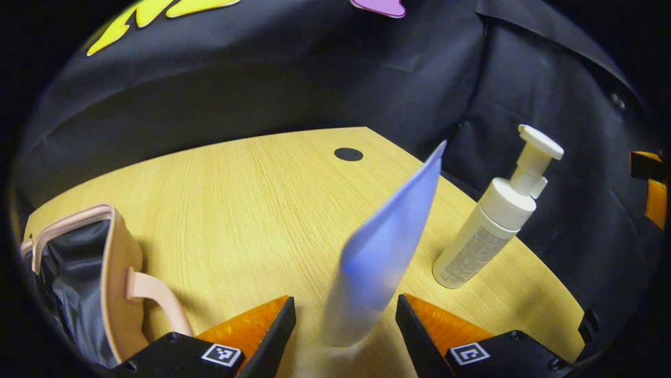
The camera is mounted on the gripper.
1. Depth check: which is nearer the camera, the spot at pixel (470, 305) or the spot at pixel (229, 174)?
A) the spot at pixel (470, 305)
B) the spot at pixel (229, 174)
A) the spot at pixel (470, 305)
2. If you measured from the camera, would the spot at pixel (413, 337) or the spot at pixel (277, 73) be closer?
A) the spot at pixel (413, 337)
B) the spot at pixel (277, 73)
A) the spot at pixel (413, 337)
3. which one is more distant the spot at pixel (218, 81) or the spot at pixel (357, 146)
A) the spot at pixel (218, 81)
B) the spot at pixel (357, 146)
B) the spot at pixel (357, 146)
4. Measure the straight-line distance from the spot at pixel (470, 305) to the spot at pixel (229, 174).
A) 386 mm
B) 773 mm
A) 386 mm
5. From where this photo was taken, how far away is the spot at pixel (382, 162)?
A) 401 mm
B) 628 mm
A) 401 mm
